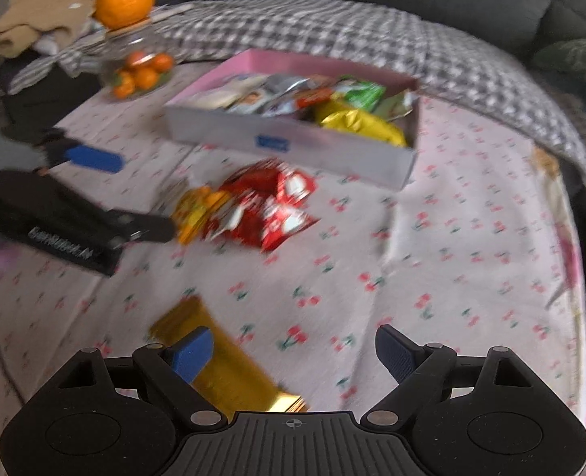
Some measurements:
Operator: Is point (547,236) in excess of 50 centimetres from the lens?
Robot: No.
Operator: i need the depth for point (371,337)
Robot: Approx. 17.4 centimetres.
Operator: At what distance from the camera does point (541,211) appear?
Robot: Approx. 25.2 centimetres.
